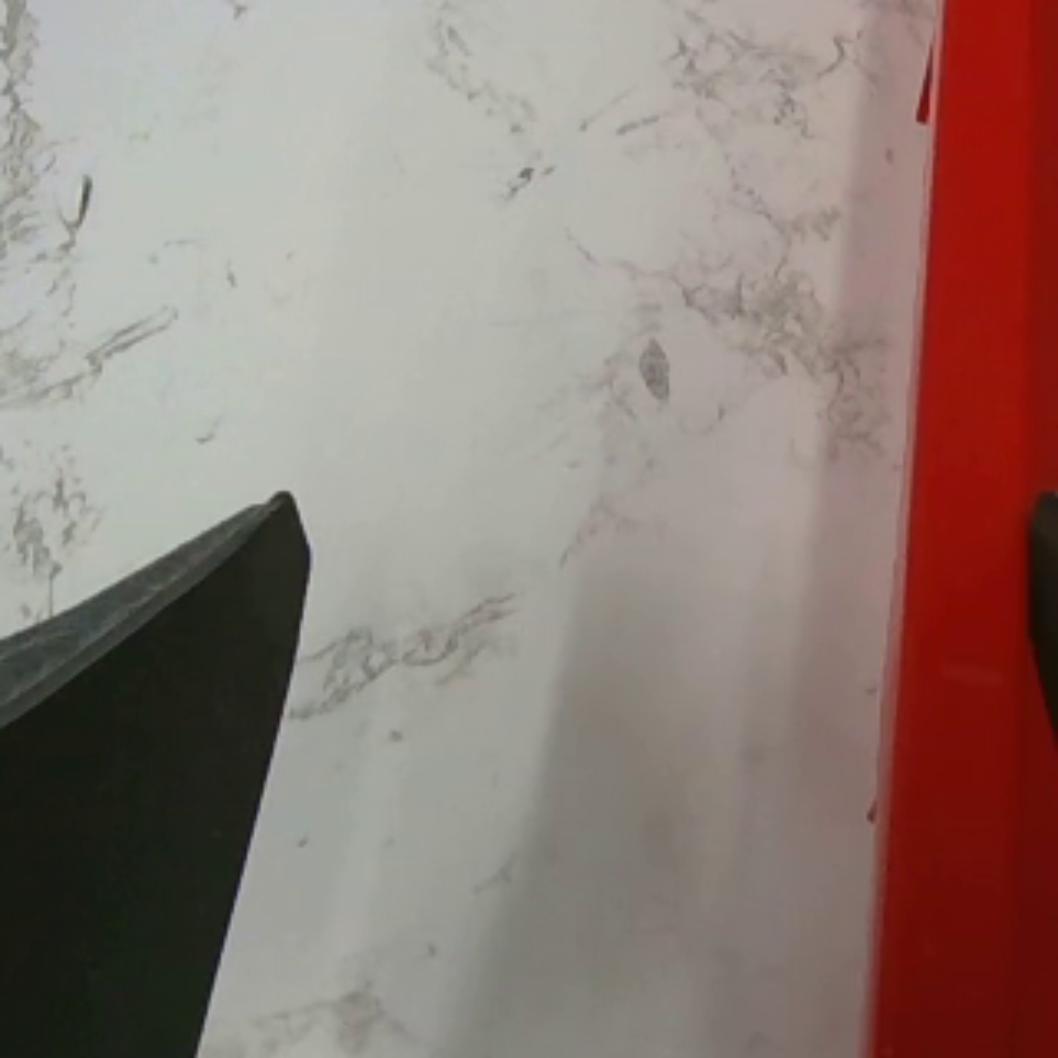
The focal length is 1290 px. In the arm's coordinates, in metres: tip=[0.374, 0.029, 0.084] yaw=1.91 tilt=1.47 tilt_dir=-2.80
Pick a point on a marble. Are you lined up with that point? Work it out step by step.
Marble: pixel (311, 31)
Where the gripper would land if it went straight down: (649, 752)
Gap right in the picture ≈ -0.079 m
Gap up in the picture ≈ 0.165 m
Picture right, in the arm's axes = (cos(yaw), sin(yaw)) = (cos(1.91), sin(1.91)) = (-0.333, 0.943)
Picture up, in the arm's axes = (-sin(yaw), cos(yaw)) = (-0.943, -0.333)
Move = gap right × picture right + gap up × picture up = -0.079 × (-0.333, 0.943) + 0.165 × (-0.943, -0.333) = (-0.129, -0.129) m
Target = tip + move = (0.374, 0.029) + (-0.129, -0.129) = (0.245, -0.100) m
Distance to move = √((-0.129)² + (-0.129)²) = 0.182 m
Lined up (within 0.02 m)? 0.182 ≥ 0.02, so no
